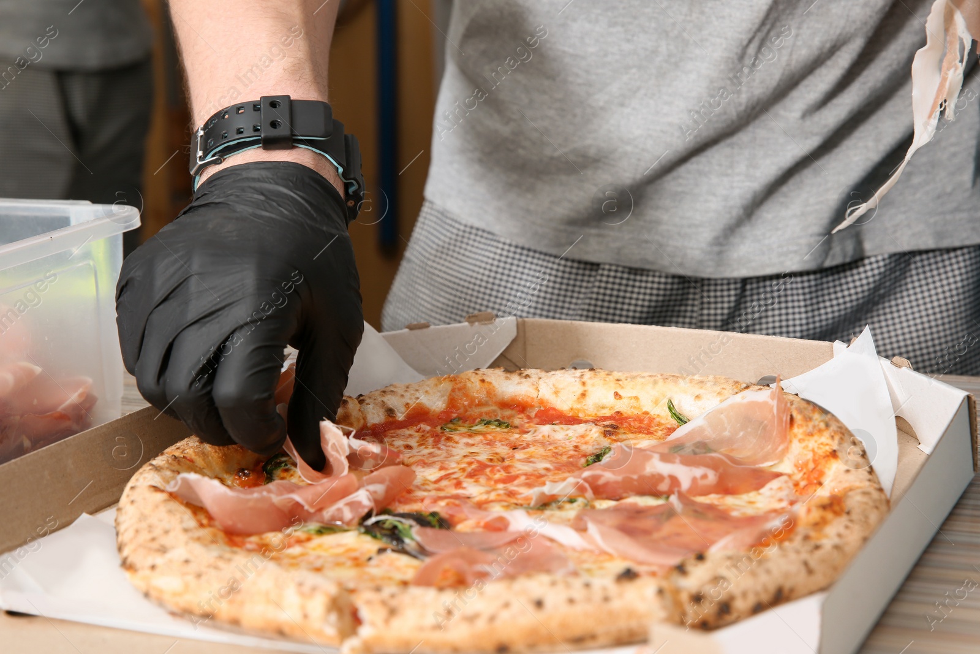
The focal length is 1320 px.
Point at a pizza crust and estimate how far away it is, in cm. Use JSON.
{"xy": [214, 562], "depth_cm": 48.1}
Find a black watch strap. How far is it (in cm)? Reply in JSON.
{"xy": [280, 136], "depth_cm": 58.8}
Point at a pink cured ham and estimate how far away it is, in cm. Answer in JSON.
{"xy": [656, 477], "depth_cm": 55.1}
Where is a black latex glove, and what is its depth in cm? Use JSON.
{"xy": [245, 309], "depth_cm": 52.3}
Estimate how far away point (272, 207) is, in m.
0.560
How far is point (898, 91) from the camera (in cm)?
76.1
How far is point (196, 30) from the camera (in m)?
0.648
